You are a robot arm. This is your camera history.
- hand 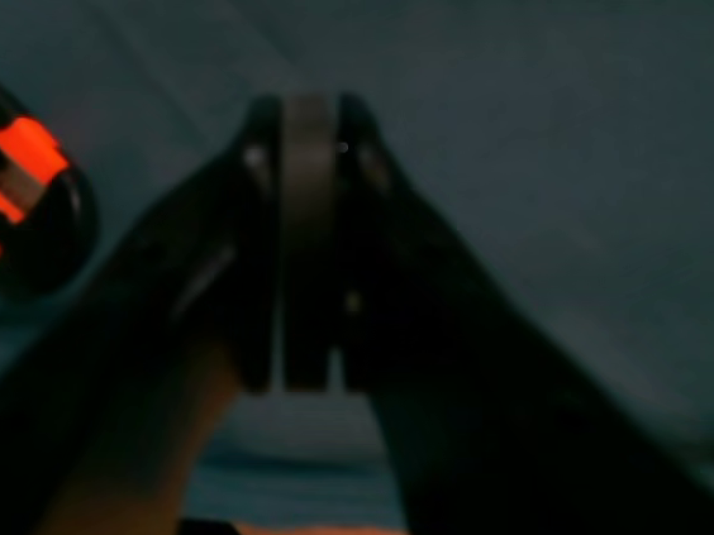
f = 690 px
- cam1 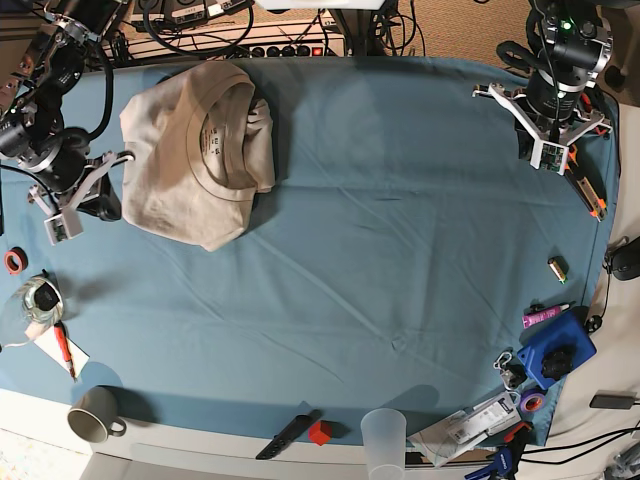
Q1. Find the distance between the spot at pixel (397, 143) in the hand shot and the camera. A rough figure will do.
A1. 8 inches.

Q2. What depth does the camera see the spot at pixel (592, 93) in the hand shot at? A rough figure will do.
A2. 8 inches.

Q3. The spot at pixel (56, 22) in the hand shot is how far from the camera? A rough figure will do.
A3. 9 inches.

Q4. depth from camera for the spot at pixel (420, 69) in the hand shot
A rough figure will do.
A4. 8 inches.

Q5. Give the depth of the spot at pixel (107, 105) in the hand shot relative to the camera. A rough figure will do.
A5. 9 inches.

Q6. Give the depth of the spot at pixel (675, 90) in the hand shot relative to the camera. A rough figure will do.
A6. 8 inches.

